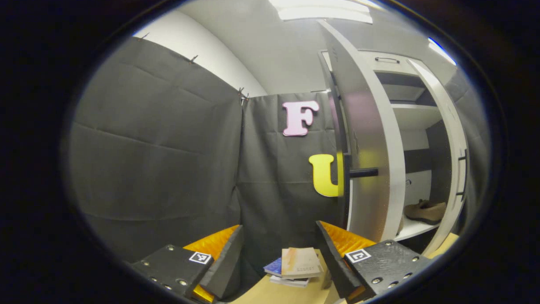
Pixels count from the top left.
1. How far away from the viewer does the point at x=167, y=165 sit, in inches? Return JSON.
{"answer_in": 23.0}
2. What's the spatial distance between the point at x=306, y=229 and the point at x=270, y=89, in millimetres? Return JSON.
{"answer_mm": 2979}
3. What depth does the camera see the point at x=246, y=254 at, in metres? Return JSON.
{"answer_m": 0.820}
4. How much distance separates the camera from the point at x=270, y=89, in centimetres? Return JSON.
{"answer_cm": 284.7}
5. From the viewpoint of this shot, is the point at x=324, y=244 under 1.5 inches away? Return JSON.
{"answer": false}
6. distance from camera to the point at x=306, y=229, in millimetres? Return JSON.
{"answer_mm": 840}
